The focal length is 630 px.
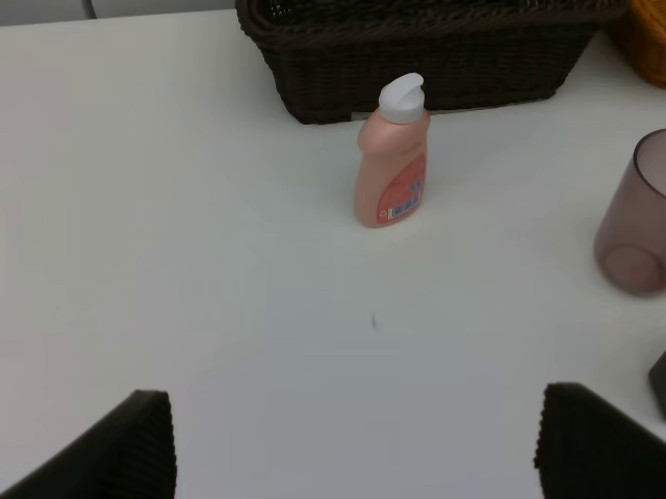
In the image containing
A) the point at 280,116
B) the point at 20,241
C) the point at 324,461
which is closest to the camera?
the point at 324,461

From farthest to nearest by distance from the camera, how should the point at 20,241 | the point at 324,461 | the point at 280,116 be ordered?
the point at 280,116, the point at 20,241, the point at 324,461

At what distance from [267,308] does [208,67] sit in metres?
0.29

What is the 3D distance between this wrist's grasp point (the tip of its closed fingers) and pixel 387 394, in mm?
287

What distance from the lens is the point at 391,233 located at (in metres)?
0.49

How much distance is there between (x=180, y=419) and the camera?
391mm

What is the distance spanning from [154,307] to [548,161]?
0.34 meters

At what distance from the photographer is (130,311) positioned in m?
0.44

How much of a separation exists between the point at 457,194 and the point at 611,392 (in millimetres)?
190

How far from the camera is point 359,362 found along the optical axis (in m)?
0.42

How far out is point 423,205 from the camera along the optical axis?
0.51 meters

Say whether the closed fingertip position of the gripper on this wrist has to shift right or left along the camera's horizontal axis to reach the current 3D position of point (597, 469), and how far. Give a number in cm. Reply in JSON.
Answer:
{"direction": "right", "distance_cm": 3.7}

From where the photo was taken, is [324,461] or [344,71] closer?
[324,461]

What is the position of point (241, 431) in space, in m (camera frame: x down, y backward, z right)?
(0.109, -0.387, -0.059)

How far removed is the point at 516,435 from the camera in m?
0.39

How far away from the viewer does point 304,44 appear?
0.46 meters

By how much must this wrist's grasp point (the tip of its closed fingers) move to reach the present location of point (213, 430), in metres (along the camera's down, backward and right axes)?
(0.078, -0.264, -0.080)

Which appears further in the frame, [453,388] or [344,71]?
[344,71]

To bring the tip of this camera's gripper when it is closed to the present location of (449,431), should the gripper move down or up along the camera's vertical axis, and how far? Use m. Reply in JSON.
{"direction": "down", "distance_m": 0.079}

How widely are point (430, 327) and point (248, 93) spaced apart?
0.977ft

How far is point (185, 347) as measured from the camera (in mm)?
423

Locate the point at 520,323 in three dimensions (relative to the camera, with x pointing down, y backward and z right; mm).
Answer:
(49, -437, 126)

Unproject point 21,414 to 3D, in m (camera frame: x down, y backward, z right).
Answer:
(0.099, -0.392, -0.195)

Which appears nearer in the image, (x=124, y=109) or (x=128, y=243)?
(x=128, y=243)

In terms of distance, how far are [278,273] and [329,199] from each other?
0.09 m

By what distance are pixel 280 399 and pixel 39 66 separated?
43.1 cm

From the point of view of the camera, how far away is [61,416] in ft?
1.28
